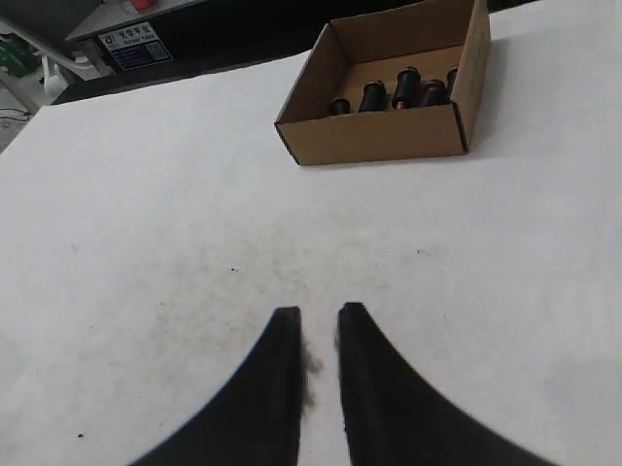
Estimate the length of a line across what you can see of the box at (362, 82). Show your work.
True span ~ 15.8 cm
Opposite edges: (292, 87), (484, 75)
Span in pixels = sqrt((484 - 292)**2 + (87 - 75)**2) = 192 px
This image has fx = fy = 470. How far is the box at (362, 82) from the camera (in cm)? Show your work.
Depth = focal length * true span / span in pixels = 470 * 15.8 / 192 = 38.7 cm
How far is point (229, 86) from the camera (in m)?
0.584
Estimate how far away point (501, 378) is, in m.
0.238
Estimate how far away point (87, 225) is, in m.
0.499
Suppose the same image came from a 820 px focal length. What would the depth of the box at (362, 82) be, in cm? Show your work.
Depth = focal length * true span / span in pixels = 820 * 15.8 / 192 = 67.5 cm
